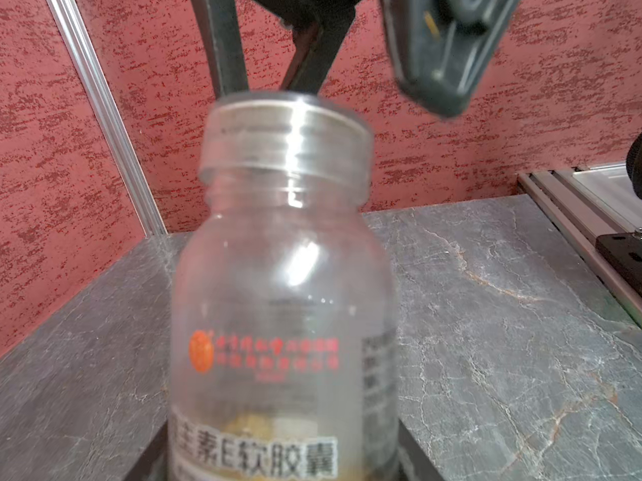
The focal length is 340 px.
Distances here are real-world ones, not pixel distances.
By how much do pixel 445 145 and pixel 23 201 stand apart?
0.687m

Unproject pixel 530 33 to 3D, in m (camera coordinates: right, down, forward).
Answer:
(0.287, -0.269, 0.507)

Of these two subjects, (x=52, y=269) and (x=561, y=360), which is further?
(x=52, y=269)

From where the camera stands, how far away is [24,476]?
0.271m

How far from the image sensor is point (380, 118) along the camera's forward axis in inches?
23.14

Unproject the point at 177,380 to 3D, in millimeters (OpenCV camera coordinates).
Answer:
(-28, 25, 63)

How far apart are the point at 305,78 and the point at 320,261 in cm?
8.2

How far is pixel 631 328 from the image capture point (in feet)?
1.011

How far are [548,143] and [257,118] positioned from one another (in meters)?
0.631

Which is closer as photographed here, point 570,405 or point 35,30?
point 570,405

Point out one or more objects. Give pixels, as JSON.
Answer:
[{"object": "clear amber bottle", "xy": [285, 300]}]

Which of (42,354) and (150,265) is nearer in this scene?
(42,354)

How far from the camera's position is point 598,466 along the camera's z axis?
8.93 inches

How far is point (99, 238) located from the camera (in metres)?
0.623

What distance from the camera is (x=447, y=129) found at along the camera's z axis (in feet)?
1.905

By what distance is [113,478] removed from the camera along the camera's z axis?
0.259 meters

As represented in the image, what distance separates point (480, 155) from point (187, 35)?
0.536 meters

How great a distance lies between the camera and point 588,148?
0.566 meters
